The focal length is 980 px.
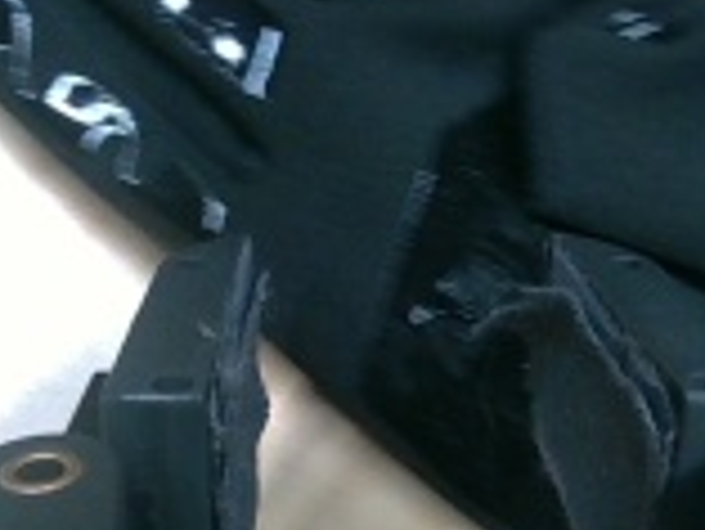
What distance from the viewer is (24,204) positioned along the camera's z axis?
0.121 metres

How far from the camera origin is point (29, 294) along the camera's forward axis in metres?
0.124

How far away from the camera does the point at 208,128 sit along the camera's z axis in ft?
0.437

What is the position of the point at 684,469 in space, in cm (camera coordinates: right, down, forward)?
(2.6, 1.6, 7.6)

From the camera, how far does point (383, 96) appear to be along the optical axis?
138 millimetres

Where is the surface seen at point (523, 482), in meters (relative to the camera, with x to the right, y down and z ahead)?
(0.019, 0.025, 0.110)

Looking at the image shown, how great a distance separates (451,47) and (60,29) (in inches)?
2.25

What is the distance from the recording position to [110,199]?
0.124 metres

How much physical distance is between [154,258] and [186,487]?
2.05 inches

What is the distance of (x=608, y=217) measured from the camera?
140 millimetres

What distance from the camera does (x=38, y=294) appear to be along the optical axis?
0.401 ft

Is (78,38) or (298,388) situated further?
(78,38)

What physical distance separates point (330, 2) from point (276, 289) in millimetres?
54

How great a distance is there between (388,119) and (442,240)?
0.066ft

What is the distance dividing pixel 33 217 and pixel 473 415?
59 mm

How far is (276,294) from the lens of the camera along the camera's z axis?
0.392 ft

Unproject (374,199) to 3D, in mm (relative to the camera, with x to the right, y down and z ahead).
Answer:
(3, -8, 128)

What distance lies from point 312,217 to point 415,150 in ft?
0.059

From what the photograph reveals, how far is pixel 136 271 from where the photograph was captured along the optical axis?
0.119 metres

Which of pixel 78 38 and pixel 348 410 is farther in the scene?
pixel 78 38
